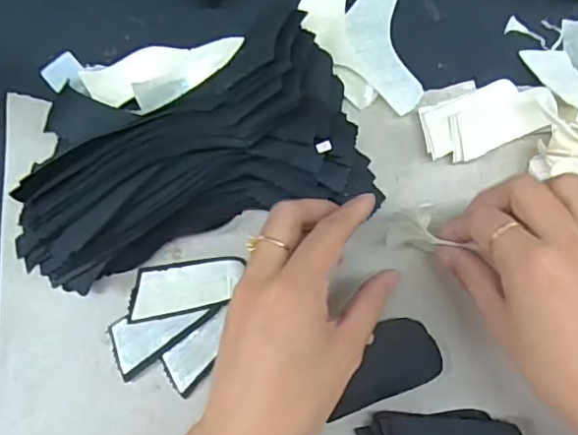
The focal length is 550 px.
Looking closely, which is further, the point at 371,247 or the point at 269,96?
the point at 371,247

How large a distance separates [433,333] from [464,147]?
115 mm

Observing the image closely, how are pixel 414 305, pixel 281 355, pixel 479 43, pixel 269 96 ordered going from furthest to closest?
1. pixel 479 43
2. pixel 414 305
3. pixel 269 96
4. pixel 281 355

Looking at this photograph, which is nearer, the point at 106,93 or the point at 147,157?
the point at 147,157

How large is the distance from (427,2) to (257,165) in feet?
0.551

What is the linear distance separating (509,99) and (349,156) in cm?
11.6

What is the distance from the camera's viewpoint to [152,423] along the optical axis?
32.3 centimetres

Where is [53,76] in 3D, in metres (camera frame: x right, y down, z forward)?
(-0.152, -0.091, 0.379)

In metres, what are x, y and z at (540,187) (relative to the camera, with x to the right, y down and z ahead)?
(0.126, -0.015, 0.270)

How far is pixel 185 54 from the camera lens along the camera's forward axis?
0.365 m

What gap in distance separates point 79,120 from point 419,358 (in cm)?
25.2

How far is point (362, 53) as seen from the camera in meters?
0.354

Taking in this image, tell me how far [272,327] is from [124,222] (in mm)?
120

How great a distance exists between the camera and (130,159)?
31.1 centimetres

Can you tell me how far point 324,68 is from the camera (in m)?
0.341

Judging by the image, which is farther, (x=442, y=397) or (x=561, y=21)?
(x=561, y=21)

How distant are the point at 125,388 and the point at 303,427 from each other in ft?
0.446

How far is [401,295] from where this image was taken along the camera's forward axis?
0.332 meters

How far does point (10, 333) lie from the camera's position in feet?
1.125

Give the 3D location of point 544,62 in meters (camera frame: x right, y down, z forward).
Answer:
(0.164, -0.099, 0.351)

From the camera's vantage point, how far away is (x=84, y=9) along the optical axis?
1.276 feet

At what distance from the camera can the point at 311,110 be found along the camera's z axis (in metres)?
0.303

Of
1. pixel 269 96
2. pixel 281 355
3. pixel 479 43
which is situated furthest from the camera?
pixel 479 43
